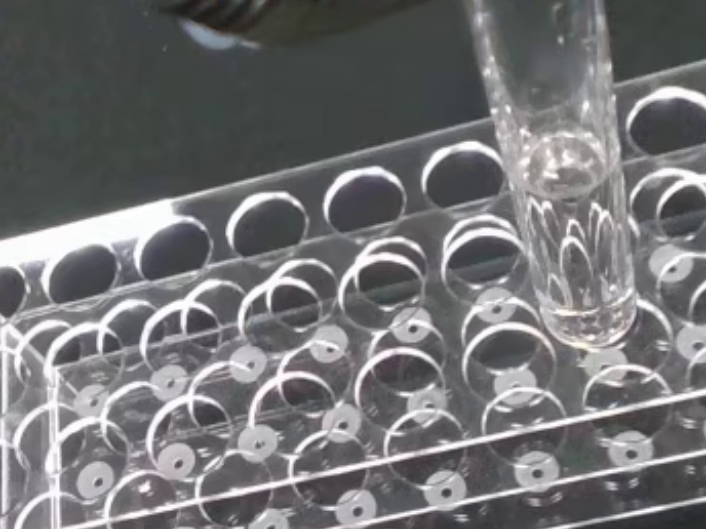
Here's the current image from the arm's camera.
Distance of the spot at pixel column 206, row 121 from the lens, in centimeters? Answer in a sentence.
From the lens, the spot at pixel column 206, row 121 is about 40.7 cm away.

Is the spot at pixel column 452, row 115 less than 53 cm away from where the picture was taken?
yes

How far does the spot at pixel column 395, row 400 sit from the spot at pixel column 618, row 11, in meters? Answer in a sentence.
The spot at pixel column 618, row 11 and the spot at pixel column 395, row 400 sit about 0.150 m from each other.

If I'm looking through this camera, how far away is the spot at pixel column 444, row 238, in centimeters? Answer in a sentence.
The estimated depth of the spot at pixel column 444, row 238 from the camera is 34.1 cm.

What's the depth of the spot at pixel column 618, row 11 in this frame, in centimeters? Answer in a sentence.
From the lens, the spot at pixel column 618, row 11 is about 39.5 cm away.

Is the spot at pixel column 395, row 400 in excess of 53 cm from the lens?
no

